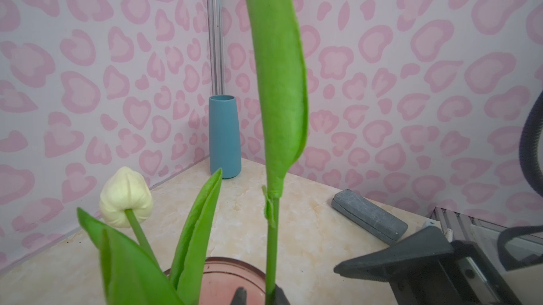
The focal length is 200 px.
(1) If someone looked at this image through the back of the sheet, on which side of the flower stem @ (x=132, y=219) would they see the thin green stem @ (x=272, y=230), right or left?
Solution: left
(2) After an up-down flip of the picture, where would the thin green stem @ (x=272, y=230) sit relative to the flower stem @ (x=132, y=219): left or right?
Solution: right
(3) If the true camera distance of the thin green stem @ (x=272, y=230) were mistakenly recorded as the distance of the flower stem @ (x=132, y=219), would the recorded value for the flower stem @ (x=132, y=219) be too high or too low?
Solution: too low
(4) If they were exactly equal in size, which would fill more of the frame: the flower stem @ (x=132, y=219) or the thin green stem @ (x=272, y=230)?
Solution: the thin green stem
